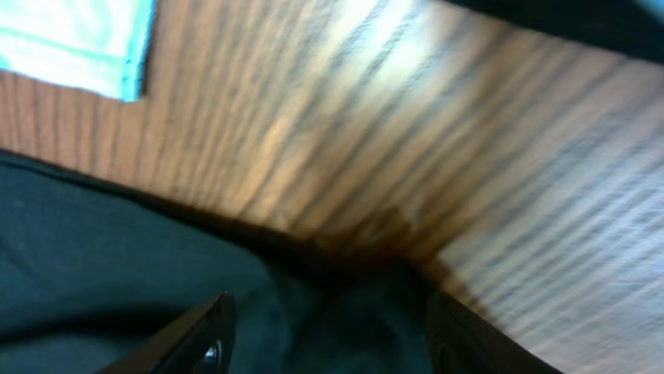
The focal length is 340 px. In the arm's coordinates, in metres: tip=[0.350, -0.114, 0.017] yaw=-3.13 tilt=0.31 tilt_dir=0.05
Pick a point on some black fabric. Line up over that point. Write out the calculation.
Black fabric: pixel (614, 25)
Going straight down, the gripper lands at: (351, 255)
Error right in the image ≈ 0.054 m
Error up in the image ≈ 0.072 m
Image right, in the arm's axes = (cos(yaw), sin(yaw)) = (cos(-3.13), sin(-3.13)) = (-1.000, -0.012)
Image up, in the arm's axes = (-sin(yaw), cos(yaw)) = (0.012, -1.000)
Move = error right * image right + error up * image up = 0.054 * (-1.000, -0.012) + 0.072 * (0.012, -1.000) = (-0.053, -0.073) m
Goal = tip + move = (0.350, -0.114) + (-0.053, -0.073) = (0.297, -0.187) m
Length of the move = sqrt((-0.053)^2 + (-0.073)^2) = 0.090 m
Already lined up (within 0.02 m)? 0.090 >= 0.02, so no
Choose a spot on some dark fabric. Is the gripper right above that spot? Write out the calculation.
Dark fabric: pixel (109, 266)
Going straight down, the gripper lands at: (351, 255)
Error right in the image ≈ -0.125 m
Error up in the image ≈ -0.037 m
Image right, in the arm's axes = (cos(yaw), sin(yaw)) = (cos(-3.13), sin(-3.13)) = (-1.000, -0.012)
Image up, in the arm's axes = (-sin(yaw), cos(yaw)) = (0.012, -1.000)
Move = error right * image right + error up * image up = -0.125 * (-1.000, -0.012) + (-0.037) * (0.012, -1.000) = (0.125, 0.038) m
Goal = tip + move = (0.350, -0.114) + (0.125, 0.038) = (0.475, -0.076) m
Length of the move = sqrt(0.125^2 + 0.038^2) = 0.131 m
Lined up (within 0.02 m)? 0.131 >= 0.02, so no
